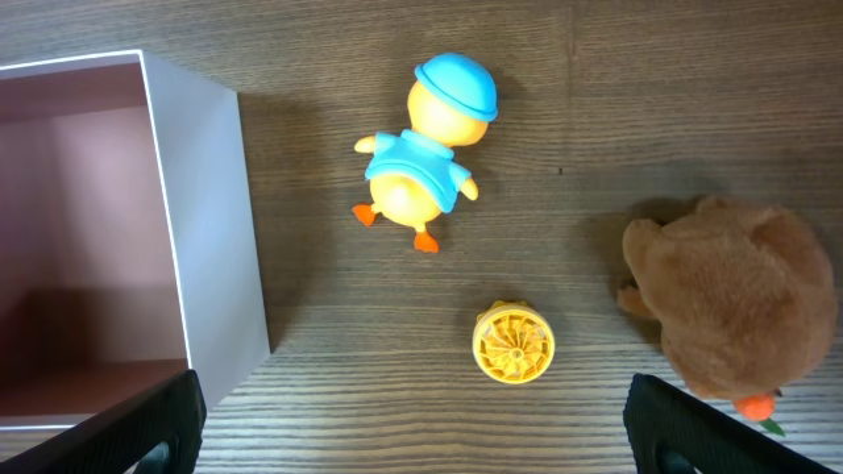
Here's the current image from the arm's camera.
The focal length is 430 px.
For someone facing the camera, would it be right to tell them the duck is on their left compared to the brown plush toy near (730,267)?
No
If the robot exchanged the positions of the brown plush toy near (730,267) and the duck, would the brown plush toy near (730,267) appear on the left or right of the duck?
Left
